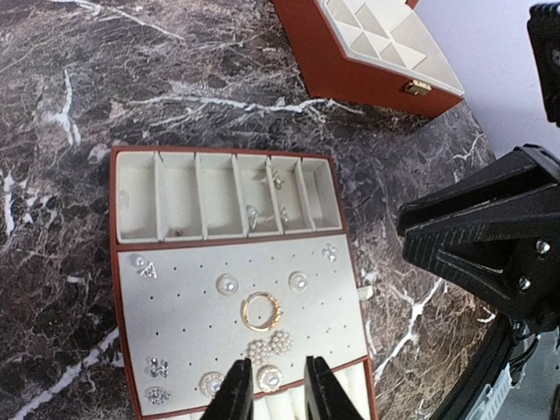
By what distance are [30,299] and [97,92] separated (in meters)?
0.149

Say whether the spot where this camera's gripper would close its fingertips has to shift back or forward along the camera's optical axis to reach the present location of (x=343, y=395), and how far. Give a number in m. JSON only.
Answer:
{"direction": "back", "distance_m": 0.027}

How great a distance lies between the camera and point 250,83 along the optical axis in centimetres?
24.5

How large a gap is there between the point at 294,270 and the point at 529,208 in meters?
0.134

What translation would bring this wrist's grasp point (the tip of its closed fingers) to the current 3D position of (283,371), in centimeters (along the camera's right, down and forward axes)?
(0.4, 3.9, 6.6)

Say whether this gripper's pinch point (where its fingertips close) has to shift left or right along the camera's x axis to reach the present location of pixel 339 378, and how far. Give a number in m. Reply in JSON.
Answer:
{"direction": "right", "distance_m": 0.041}

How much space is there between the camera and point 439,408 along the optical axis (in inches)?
8.95

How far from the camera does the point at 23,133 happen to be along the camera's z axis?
0.150 m

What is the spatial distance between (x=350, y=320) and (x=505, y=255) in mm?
108

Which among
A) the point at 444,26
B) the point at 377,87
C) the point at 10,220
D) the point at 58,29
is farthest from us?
the point at 444,26

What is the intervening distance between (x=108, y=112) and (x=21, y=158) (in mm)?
70

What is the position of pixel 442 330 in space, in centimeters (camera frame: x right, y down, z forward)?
(17.4, 12.2, 25.7)

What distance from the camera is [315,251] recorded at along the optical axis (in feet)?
0.632

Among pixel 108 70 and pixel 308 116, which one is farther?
pixel 308 116

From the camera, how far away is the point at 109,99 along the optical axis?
7.30 inches

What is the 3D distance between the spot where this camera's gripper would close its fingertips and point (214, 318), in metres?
0.069

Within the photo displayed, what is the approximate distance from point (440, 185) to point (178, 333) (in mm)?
329

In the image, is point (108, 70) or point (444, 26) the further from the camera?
point (444, 26)

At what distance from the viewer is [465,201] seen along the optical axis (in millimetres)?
117

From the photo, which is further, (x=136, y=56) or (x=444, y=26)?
(x=444, y=26)

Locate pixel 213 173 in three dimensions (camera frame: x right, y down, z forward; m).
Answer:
(-0.040, -0.025, 0.200)

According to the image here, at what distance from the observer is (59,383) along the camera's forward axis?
121 mm

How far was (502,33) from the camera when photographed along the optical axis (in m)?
0.412

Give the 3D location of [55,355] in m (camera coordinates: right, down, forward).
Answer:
(-0.123, 0.082, 0.125)

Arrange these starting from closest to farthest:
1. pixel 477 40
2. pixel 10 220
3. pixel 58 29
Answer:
pixel 10 220
pixel 58 29
pixel 477 40

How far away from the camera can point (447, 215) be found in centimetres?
11.6

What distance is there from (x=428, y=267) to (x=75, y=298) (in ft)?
0.614
